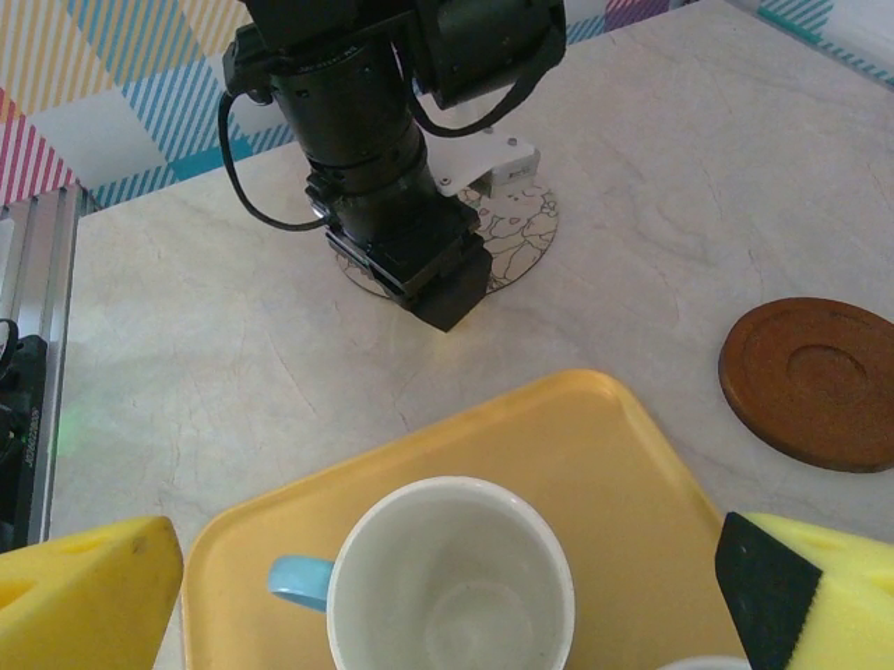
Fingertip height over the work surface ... 205 mm
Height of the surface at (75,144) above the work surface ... 36 mm
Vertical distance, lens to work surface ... 300 mm
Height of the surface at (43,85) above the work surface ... 94 mm
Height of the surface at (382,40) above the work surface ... 196 mm
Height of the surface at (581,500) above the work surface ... 0 mm
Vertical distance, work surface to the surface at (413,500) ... 101 mm
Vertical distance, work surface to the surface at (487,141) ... 102 mm
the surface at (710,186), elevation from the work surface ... 0 mm
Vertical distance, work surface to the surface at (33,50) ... 122 mm
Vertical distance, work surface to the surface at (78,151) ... 29 mm
